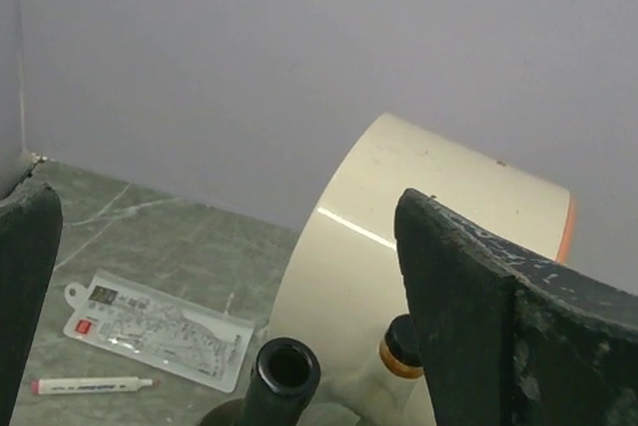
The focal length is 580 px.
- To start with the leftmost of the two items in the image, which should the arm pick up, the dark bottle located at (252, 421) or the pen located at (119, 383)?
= the pen
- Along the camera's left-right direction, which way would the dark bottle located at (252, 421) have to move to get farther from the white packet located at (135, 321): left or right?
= right
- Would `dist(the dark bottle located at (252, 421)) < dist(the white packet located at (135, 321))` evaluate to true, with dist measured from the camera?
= yes
